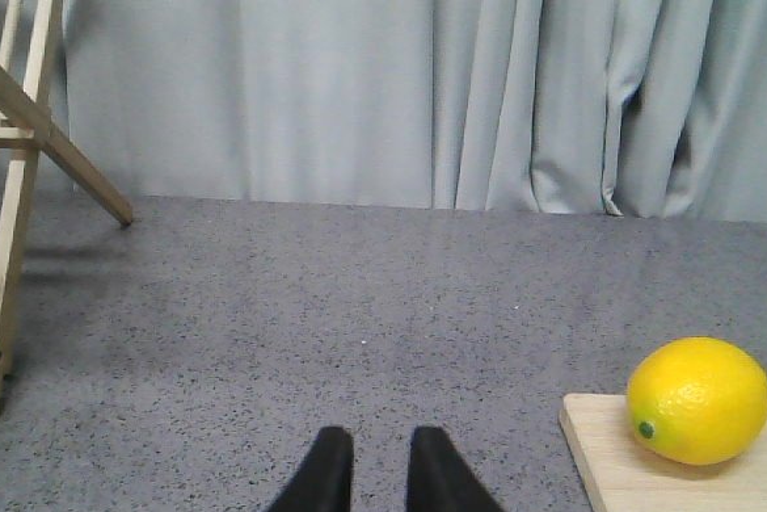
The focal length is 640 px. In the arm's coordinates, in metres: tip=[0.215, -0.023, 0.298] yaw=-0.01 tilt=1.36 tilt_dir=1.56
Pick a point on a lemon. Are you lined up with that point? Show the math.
Lemon: pixel (699, 393)
Spot straight below the gripper: below the picture
Error right in the picture ≈ 0.170 m
Error up in the picture ≈ 0.174 m
Picture right, in the arm's axes = (cos(yaw), sin(yaw)) = (cos(-0.01), sin(-0.01)) = (1.000, -0.010)
Picture up, in the arm's axes = (-sin(yaw), cos(yaw)) = (0.010, 1.000)
Move = error right · picture right + error up · picture up = 0.170 · (1.000, -0.010) + 0.174 · (0.010, 1.000) = (0.172, 0.172) m
Target = tip + move = (0.215, -0.023) + (0.172, 0.172) = (0.387, 0.149) m
Distance to move = √(0.172² + 0.172²) = 0.243 m
Lined up (within 0.02 m)? 0.243 ≥ 0.02, so no
